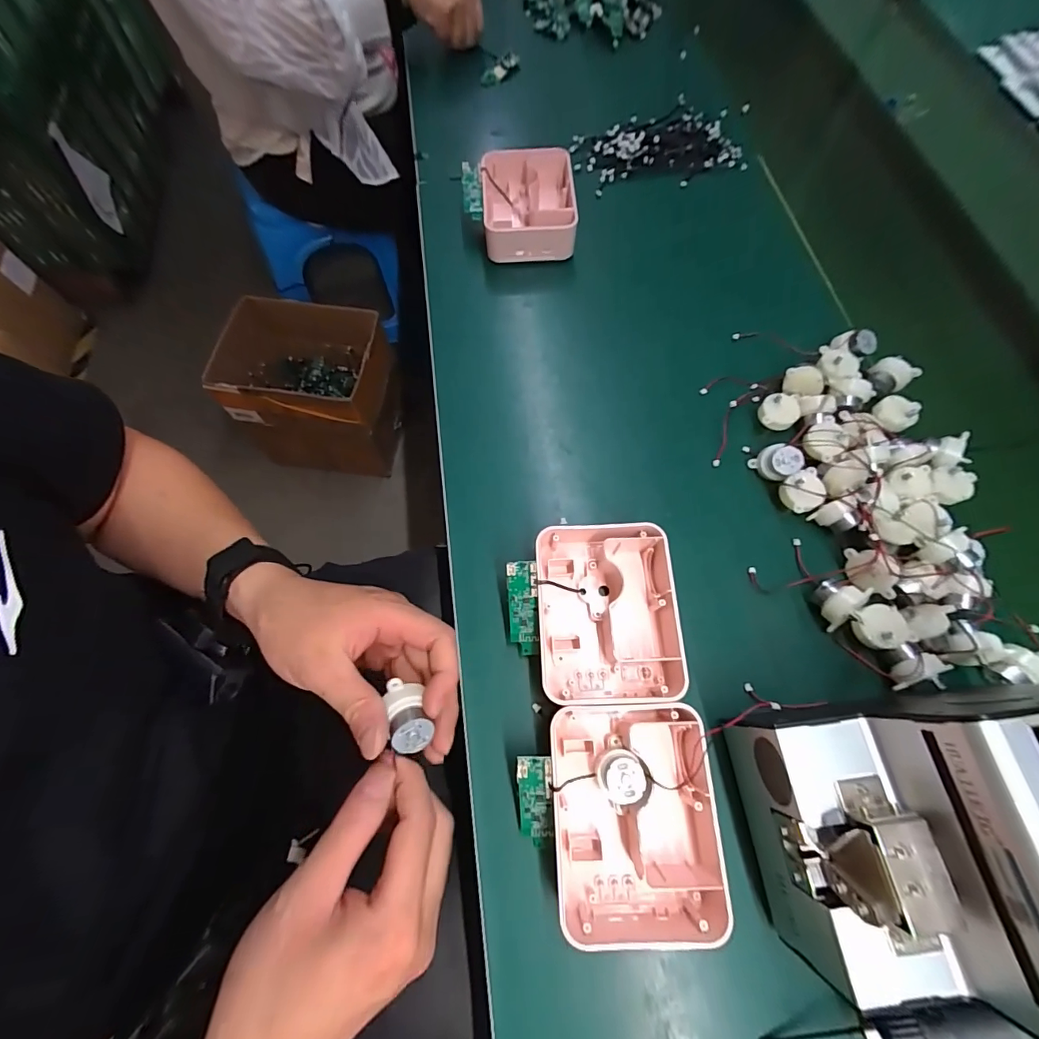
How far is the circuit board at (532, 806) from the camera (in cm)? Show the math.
Edges: (532, 756), (537, 846)
Real span ~ 5.9 cm
Span in pixels = sqrt((537 - 532)**2 + (846 - 756)**2) = 90 px
Focal length ~ 450 px
Depth = focal length * real span / span in pixels = 450 * 5.9 / 90 = 29.5 cm
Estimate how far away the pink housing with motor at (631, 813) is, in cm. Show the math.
Edges: (641, 704), (641, 950)
Real span ~ 16.0 cm
Span in pixels = 950 - 704 = 246 px
Depth = focal length * real span / span in pixels = 450 * 16.0 / 246 = 29.3 cm
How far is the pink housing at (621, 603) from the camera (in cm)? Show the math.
Edges: (612, 524), (612, 703)
Real span ~ 13.6 cm
Span in pixels = 703 - 524 = 179 px
Depth = focal length * real span / span in pixels = 450 * 13.6 / 179 = 34.2 cm
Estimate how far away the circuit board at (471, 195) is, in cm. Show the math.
Edges: (469, 162), (474, 221)
Real span ~ 6.7 cm
Span in pixels = sqrt((474 - 469)**2 + (221 - 162)**2) = 59 px
Depth = focal length * real span / span in pixels = 450 * 6.7 / 59 = 51.1 cm
